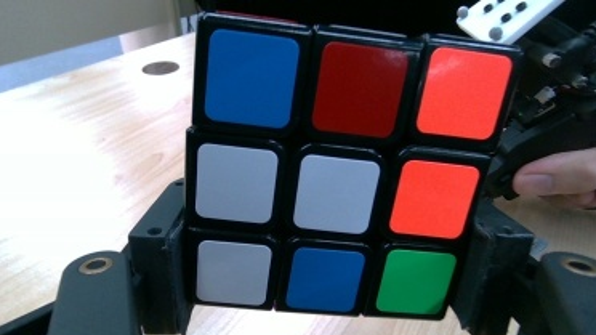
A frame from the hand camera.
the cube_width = 65 millimeters
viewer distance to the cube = 76 millimeters
